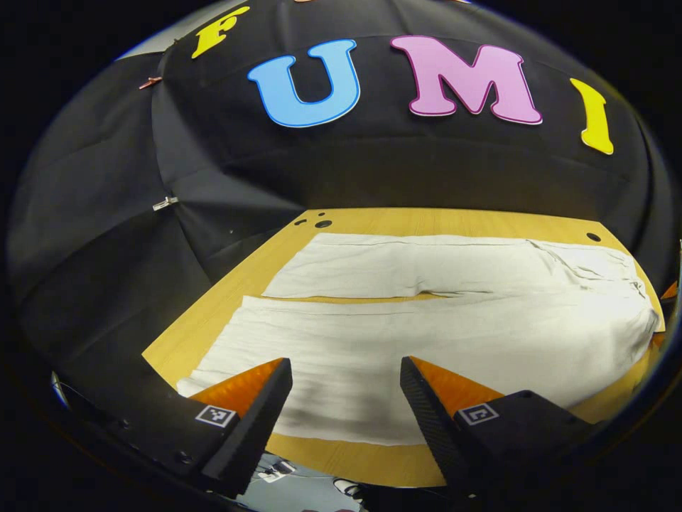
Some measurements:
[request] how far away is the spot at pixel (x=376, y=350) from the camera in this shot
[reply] About 0.273m
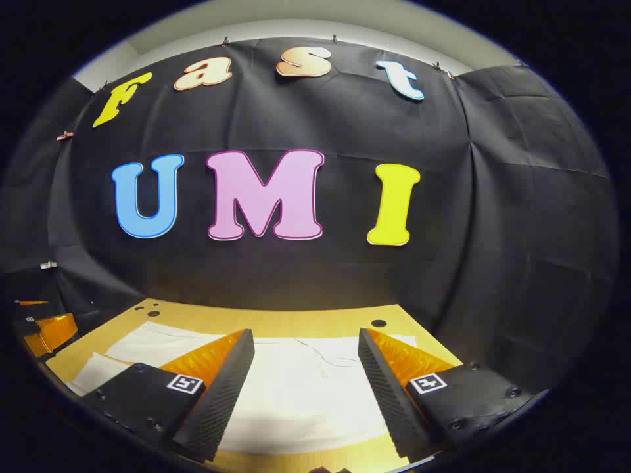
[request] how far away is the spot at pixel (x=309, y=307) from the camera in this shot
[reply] About 0.733m
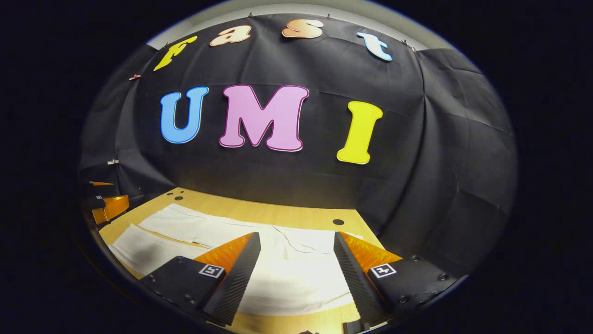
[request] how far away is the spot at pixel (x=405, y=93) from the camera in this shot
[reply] About 0.488m
